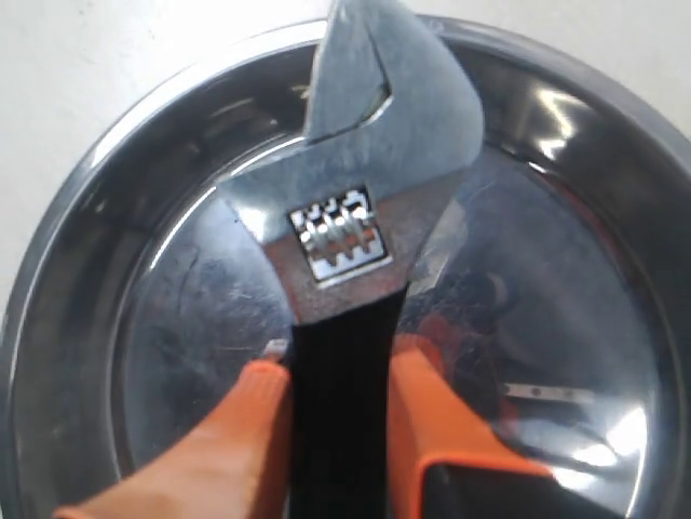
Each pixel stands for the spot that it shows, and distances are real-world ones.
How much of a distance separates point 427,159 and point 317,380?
0.047m

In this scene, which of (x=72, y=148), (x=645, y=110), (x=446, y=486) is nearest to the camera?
(x=446, y=486)

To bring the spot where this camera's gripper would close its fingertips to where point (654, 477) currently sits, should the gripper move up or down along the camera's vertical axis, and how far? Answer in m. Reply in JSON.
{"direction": "down", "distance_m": 0.041}

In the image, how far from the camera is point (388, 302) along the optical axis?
102 mm

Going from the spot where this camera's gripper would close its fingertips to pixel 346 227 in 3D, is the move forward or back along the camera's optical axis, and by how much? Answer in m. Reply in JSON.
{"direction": "back", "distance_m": 0.025}

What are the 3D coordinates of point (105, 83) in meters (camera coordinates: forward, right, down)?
(0.229, -0.102, -0.065)

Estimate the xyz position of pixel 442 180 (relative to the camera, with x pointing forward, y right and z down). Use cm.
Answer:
(9.6, 1.8, -1.0)

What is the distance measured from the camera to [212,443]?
76 mm

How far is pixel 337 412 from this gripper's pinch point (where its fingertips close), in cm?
1.4

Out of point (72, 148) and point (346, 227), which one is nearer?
point (346, 227)

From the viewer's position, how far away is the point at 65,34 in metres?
0.237

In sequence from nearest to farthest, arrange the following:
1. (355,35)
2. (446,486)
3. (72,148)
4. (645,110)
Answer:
(446,486) → (355,35) → (645,110) → (72,148)

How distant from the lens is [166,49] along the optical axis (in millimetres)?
223

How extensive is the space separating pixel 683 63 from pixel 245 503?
187 millimetres

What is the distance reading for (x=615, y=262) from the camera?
0.171 m

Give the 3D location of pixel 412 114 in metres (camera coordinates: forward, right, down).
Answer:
(0.092, 0.012, -0.021)

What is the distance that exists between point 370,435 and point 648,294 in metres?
0.109

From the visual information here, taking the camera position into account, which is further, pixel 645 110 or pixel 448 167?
pixel 645 110

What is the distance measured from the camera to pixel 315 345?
0.102m

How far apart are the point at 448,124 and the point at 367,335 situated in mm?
42

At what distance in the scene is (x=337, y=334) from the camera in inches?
4.03

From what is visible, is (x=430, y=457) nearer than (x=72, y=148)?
Yes

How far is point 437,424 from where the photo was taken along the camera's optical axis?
8.3cm

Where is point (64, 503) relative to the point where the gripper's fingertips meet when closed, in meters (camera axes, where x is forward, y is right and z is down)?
(0.055, -0.091, 0.055)

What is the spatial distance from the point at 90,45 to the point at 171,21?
0.039 metres

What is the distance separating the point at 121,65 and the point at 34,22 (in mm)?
53

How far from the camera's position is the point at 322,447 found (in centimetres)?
10.7
